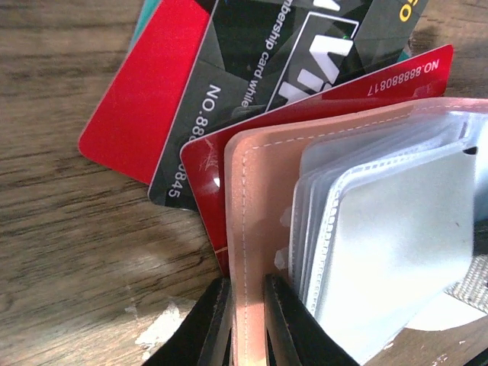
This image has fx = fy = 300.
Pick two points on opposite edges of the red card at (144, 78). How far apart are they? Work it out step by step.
Actual span ≈ 1.2 cm
Endpoints: (119, 69), (182, 93)
Span in the image = √((182 - 119)² + (93 - 69)²) = 67 px
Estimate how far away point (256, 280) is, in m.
0.09
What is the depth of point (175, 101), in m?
0.06
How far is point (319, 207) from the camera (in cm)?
7.1
